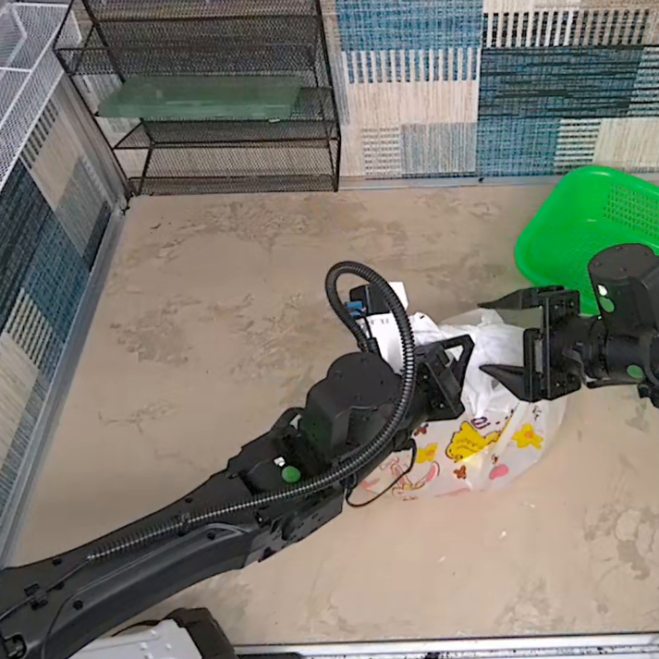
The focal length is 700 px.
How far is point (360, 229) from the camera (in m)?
1.174
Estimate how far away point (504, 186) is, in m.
1.244
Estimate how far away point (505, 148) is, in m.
1.230
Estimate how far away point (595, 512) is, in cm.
87.4
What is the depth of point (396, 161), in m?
1.243
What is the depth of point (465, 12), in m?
1.025
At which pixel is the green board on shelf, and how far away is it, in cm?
(191, 97), 97.7 cm
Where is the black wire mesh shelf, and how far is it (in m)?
(210, 88), 1.089 m
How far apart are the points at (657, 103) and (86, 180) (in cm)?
96.1
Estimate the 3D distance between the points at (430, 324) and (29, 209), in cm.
64.8
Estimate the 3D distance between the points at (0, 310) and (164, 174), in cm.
39.0
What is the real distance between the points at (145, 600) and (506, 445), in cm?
44.5
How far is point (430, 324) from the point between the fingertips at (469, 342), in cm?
4.9
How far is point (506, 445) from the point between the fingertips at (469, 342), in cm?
15.9
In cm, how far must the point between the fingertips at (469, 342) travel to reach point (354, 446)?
21.3
